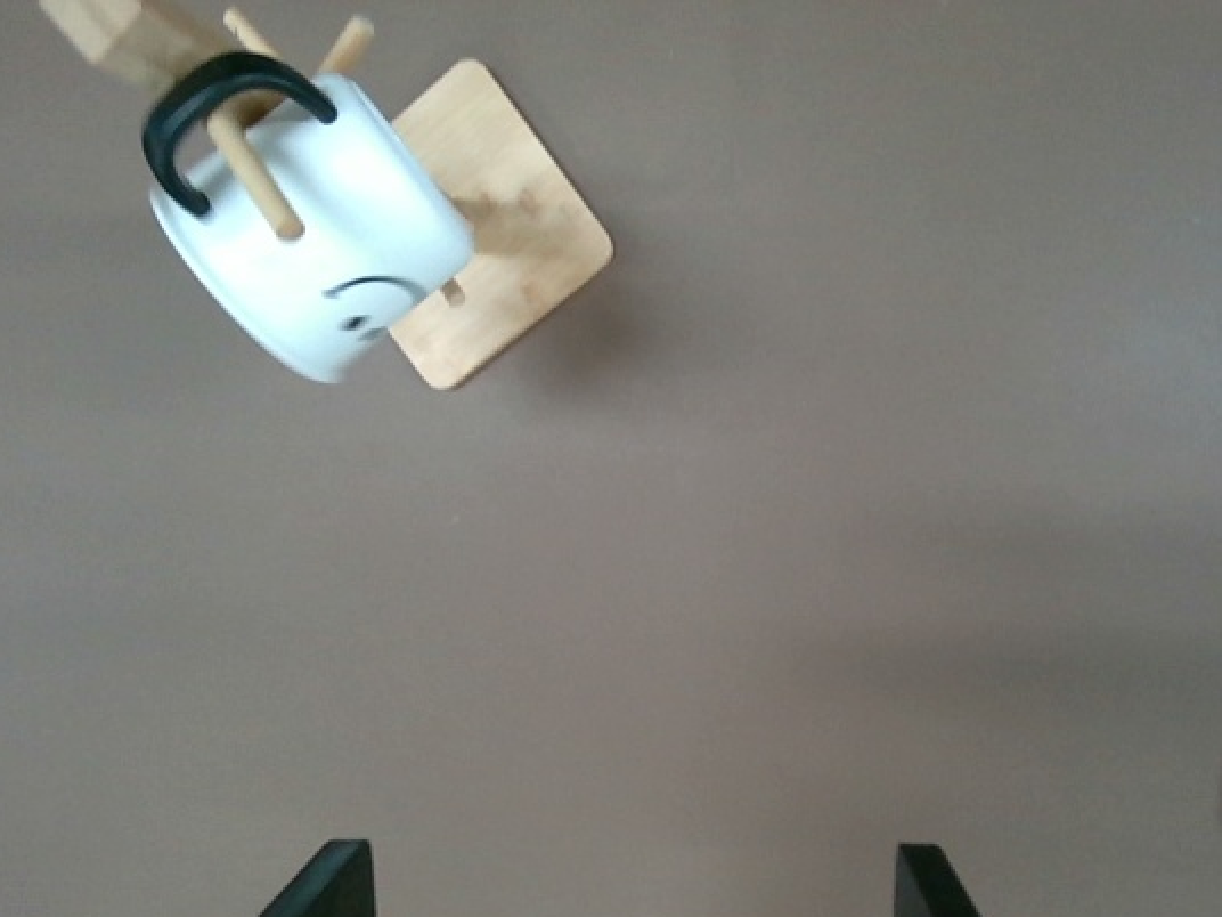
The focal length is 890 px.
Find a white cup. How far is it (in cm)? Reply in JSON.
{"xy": [381, 240], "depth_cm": 33.6}
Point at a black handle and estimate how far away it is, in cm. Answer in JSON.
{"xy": [235, 74], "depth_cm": 29.3}
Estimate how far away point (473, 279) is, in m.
0.600
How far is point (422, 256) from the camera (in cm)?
34.9
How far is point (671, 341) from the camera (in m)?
0.605
